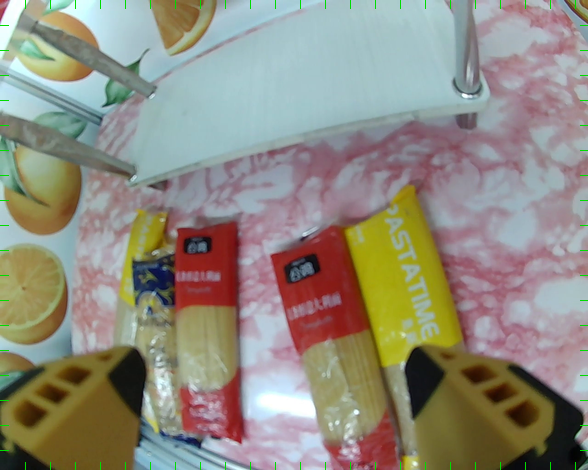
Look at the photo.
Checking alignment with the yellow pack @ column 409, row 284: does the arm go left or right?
right
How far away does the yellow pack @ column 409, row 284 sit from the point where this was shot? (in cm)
24.3 cm
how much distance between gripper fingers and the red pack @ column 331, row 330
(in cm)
18.4 cm
